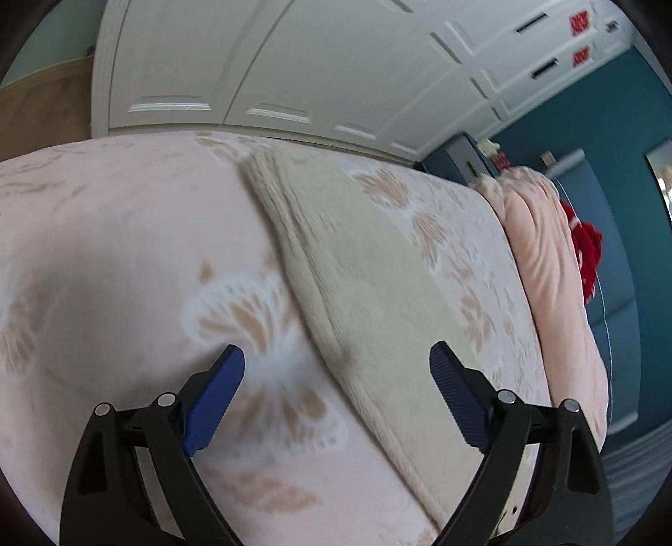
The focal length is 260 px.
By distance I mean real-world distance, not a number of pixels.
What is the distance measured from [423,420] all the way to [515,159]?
6.100 ft

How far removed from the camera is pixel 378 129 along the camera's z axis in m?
1.067

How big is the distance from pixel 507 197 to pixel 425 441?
0.681 m

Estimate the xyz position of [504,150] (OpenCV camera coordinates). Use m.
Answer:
(1.176, -0.848, 1.365)

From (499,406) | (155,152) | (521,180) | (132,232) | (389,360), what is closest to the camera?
(499,406)

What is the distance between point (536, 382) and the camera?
0.432 m

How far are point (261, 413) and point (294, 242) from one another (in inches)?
3.82

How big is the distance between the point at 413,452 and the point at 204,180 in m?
0.236

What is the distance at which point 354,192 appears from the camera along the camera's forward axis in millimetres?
209

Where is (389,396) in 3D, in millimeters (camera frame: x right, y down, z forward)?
(37, 85, 160)

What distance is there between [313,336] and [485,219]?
1.697 feet

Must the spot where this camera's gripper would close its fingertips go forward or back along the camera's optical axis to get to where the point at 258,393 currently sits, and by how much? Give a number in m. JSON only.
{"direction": "back", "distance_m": 0.019}

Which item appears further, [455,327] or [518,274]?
[518,274]

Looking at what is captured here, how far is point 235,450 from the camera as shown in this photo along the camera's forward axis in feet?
0.304

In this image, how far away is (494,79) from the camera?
828 mm

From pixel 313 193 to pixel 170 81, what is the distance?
684 millimetres

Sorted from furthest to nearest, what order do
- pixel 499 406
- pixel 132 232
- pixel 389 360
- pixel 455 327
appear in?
pixel 455 327, pixel 389 360, pixel 132 232, pixel 499 406

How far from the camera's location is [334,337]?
15.0cm

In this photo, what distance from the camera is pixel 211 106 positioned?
1.976 feet

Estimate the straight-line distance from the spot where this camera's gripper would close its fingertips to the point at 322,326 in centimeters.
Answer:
2.0

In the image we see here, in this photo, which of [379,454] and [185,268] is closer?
[185,268]

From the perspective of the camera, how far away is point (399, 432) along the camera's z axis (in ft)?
0.504

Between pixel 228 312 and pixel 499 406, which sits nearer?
pixel 499 406

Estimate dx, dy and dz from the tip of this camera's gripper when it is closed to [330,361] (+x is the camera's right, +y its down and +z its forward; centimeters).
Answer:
(-0.2, 1.6, 1.2)

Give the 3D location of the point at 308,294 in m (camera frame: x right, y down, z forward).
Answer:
(-0.016, 0.013, 0.150)

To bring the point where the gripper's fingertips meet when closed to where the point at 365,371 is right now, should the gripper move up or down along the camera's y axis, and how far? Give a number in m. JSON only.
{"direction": "down", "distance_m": 0.028}

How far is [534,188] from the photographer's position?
64.4cm
